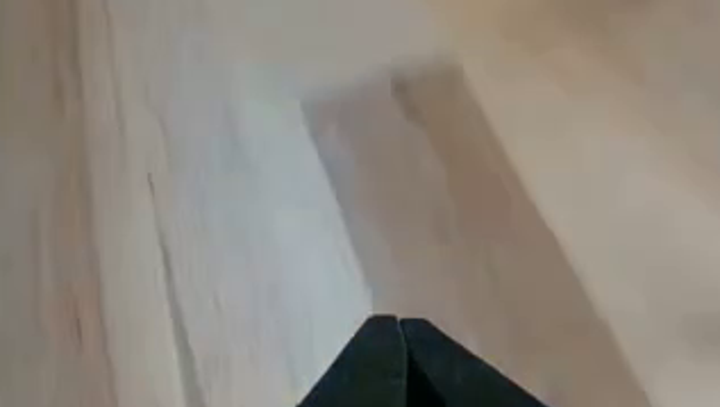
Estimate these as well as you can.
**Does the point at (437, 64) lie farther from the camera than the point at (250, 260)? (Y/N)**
Y.

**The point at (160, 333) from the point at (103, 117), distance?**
About 7.8 cm.

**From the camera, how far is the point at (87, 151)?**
About 20.5 cm.

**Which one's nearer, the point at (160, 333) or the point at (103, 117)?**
The point at (160, 333).

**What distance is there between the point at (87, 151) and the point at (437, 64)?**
About 10.2 cm.

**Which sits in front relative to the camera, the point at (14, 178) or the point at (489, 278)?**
The point at (489, 278).

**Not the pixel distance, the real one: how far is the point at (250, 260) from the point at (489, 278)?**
About 5.6 cm.

